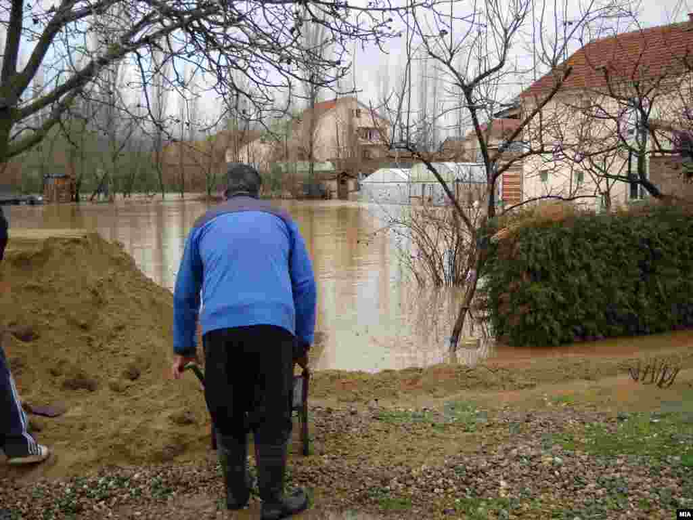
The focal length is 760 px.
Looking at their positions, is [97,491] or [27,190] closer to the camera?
[97,491]

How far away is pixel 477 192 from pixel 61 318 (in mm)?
10764

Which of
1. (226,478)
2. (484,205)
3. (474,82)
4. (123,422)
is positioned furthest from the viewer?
(484,205)

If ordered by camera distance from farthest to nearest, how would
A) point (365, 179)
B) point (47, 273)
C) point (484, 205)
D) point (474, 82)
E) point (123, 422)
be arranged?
point (365, 179), point (484, 205), point (474, 82), point (47, 273), point (123, 422)

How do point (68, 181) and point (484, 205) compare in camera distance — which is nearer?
point (484, 205)

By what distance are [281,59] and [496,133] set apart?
7694 mm

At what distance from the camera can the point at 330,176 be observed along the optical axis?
7500 centimetres

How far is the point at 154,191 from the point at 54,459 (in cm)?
6880

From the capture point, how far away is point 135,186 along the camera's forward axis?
2849 inches

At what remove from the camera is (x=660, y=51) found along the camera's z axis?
13641 millimetres

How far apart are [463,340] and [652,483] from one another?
624 cm

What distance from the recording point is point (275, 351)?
3.63 m

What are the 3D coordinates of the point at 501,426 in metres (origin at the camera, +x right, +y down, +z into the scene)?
(1.02, 1.10, 5.04)

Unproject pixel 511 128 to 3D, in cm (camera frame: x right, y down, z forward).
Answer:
(235, -187, 1083)

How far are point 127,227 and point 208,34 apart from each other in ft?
95.6

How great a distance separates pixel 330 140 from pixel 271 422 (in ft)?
246

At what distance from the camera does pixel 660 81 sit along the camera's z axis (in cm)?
1102

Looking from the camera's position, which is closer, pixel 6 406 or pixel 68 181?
pixel 6 406

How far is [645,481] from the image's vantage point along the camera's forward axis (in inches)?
155

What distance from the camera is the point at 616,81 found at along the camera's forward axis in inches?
469

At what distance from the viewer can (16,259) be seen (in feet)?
19.7

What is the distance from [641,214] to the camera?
10109 millimetres

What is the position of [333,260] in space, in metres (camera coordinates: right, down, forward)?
(-0.34, 0.01, 20.98)
